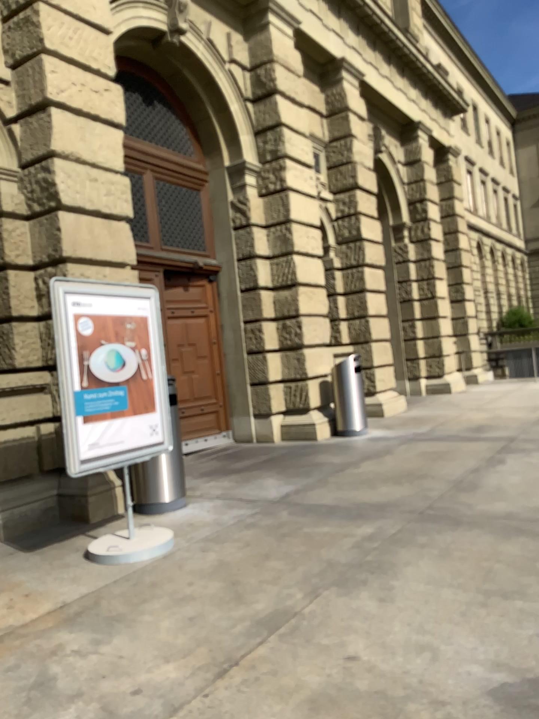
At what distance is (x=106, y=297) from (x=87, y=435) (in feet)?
3.47

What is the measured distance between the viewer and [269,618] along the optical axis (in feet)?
10.1

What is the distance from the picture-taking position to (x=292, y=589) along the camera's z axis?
134 inches

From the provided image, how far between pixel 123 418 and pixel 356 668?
107 inches

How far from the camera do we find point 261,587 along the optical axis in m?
3.50

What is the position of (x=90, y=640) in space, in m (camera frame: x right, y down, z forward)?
(-0.92, 1.48, 3.03)

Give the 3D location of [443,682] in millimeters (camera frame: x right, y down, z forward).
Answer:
(703, 1326, 2365)

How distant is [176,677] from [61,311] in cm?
257

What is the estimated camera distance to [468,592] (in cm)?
313

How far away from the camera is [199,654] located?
277 cm

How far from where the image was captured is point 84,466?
14.1 feet

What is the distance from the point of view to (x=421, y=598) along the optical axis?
123 inches

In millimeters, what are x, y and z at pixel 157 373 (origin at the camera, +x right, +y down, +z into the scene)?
(-932, 183, 4949)

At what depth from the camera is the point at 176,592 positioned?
3.56 meters

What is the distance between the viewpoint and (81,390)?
4.32 metres
